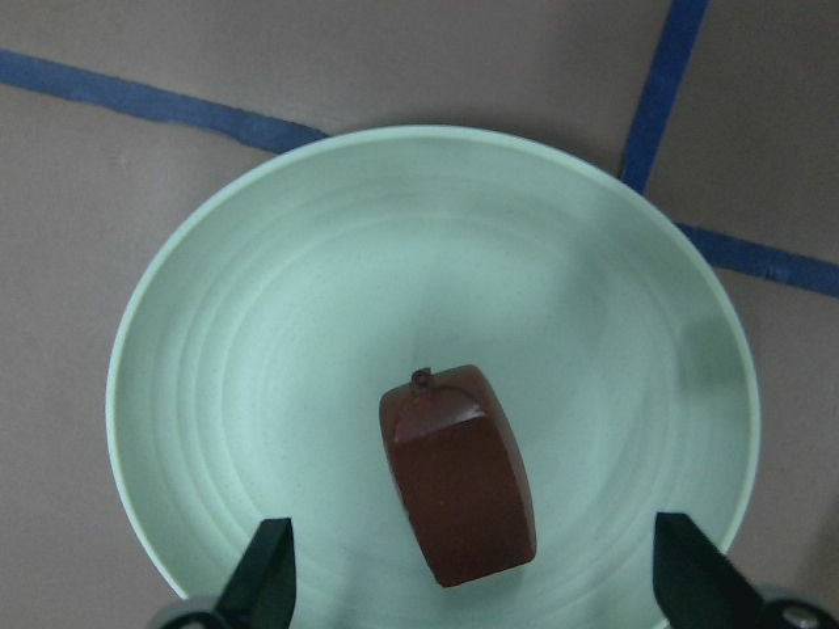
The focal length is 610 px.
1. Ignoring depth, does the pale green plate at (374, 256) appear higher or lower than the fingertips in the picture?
Higher.
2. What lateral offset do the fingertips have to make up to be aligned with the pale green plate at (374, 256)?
2.8 cm to the left.
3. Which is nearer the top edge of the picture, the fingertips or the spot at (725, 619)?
The fingertips.
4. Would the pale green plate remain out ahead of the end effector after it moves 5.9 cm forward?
No.
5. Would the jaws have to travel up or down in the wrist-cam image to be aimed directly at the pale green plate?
Up.
